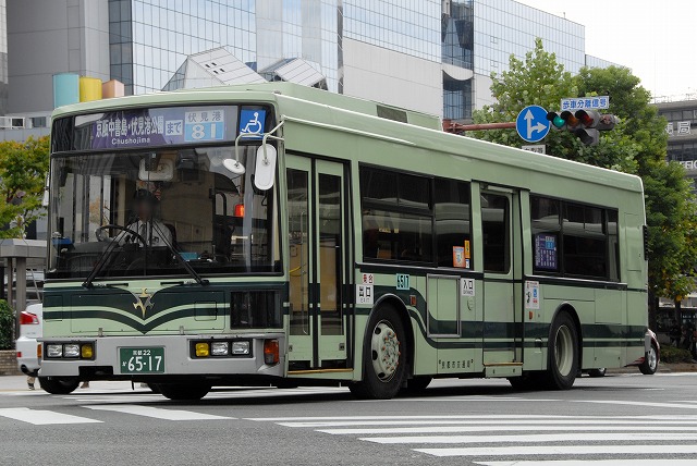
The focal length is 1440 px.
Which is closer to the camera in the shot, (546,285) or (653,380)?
(546,285)

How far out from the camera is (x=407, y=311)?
16.2 meters

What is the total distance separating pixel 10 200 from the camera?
5462 centimetres

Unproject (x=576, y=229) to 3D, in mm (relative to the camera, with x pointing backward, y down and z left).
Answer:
(-20656, -55, -3271)

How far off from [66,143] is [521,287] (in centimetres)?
682

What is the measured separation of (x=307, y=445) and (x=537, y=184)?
10.7 metres

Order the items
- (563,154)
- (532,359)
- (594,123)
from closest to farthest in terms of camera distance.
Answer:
(532,359) → (594,123) → (563,154)

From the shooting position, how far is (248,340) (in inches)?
547

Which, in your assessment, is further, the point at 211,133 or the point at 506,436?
the point at 211,133

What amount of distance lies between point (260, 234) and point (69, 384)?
8.70 meters

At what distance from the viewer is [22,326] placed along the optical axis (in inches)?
947

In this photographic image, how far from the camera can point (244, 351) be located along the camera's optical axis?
1388 cm

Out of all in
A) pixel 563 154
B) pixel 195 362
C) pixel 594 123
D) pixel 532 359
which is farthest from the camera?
pixel 563 154

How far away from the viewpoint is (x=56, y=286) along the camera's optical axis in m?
14.7

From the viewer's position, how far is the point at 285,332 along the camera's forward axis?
14.1m

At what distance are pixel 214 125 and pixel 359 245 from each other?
2171mm

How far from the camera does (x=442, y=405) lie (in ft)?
47.9

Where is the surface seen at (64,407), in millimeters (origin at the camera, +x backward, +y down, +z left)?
(-14195, 1722, 2795)

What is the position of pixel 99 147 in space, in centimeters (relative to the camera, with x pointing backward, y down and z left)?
(-1465, -87, 253)

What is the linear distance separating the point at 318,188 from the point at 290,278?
114cm

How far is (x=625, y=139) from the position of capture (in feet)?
149

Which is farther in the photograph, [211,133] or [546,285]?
[546,285]

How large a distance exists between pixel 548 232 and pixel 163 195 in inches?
286
